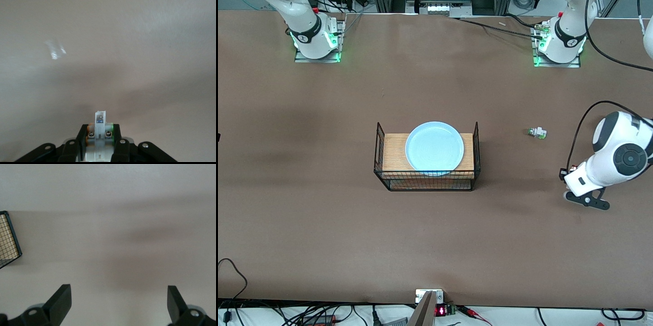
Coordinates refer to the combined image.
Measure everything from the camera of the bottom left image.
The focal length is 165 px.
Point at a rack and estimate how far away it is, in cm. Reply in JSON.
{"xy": [5, 240], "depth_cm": 51.3}
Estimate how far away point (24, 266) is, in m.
0.58
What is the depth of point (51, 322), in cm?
11.6
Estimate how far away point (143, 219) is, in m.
0.50
